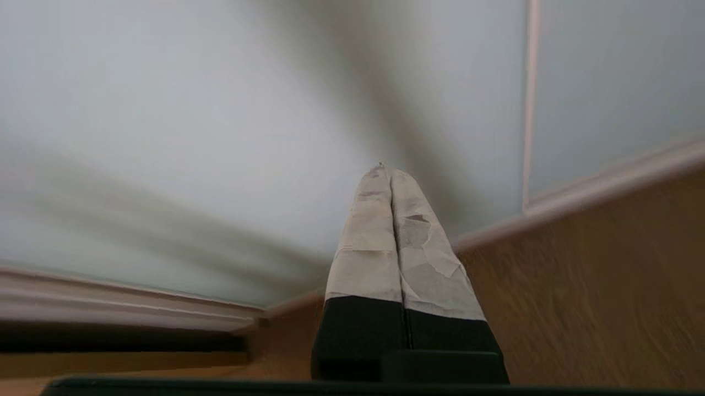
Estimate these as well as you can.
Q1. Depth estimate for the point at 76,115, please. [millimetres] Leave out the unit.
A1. 343

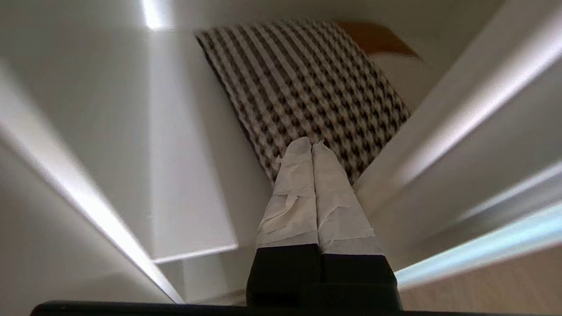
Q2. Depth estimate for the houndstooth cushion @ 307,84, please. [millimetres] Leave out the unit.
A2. 468

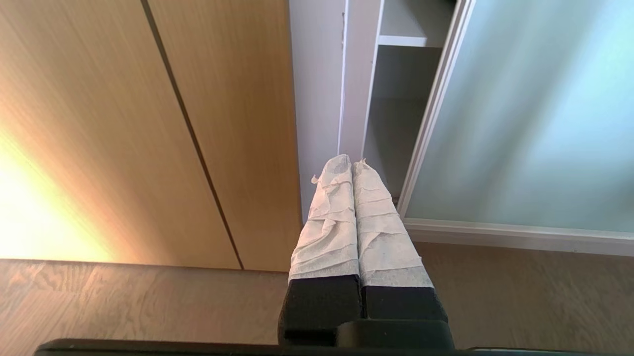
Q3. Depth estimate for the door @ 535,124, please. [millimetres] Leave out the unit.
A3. 625

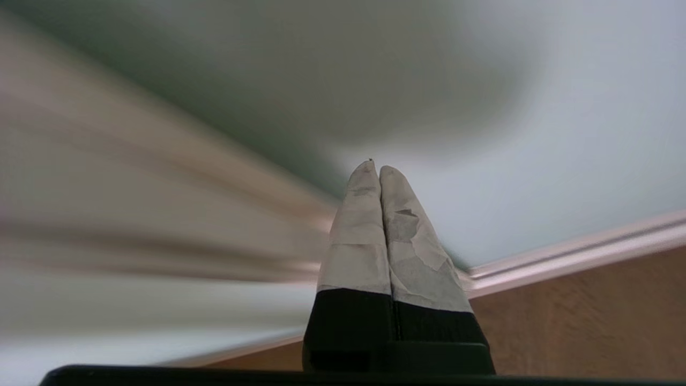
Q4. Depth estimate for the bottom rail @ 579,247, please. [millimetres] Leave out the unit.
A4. 642

